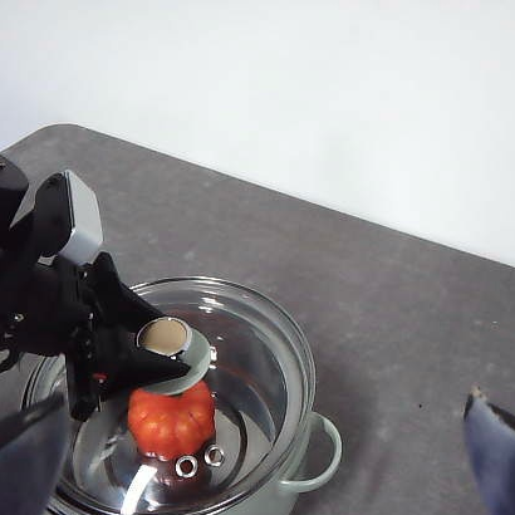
To aim the arm at the pumpkin located at (172, 421), jog it 8.2 centimeters left and 20.1 centimeters down.
Along the tool axis, the pumpkin located at (172, 421) sits beyond the tool tip by 30.1 centimeters.
